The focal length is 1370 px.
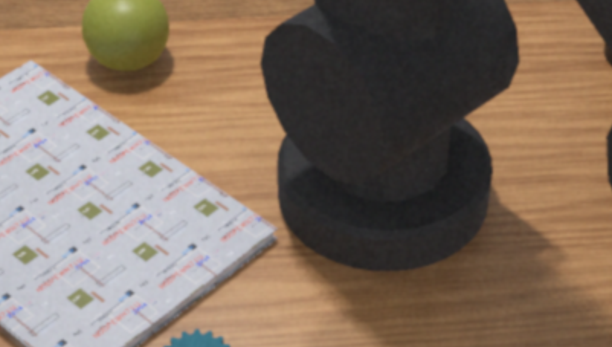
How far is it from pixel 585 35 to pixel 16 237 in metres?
0.425

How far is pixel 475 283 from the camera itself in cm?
81.1

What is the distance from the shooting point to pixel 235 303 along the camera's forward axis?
0.800 metres

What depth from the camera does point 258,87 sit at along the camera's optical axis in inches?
36.98

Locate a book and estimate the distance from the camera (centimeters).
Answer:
(74, 223), 83.4 centimeters

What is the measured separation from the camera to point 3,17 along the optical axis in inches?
83.57

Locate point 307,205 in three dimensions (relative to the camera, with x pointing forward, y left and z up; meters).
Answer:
(0.809, -0.001, -0.019)

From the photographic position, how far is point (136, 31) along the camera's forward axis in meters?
0.916

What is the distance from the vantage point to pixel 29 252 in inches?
32.16

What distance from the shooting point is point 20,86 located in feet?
3.041

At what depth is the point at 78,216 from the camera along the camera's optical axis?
83.9cm

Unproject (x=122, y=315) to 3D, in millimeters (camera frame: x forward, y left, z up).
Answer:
(782, 105, -81)
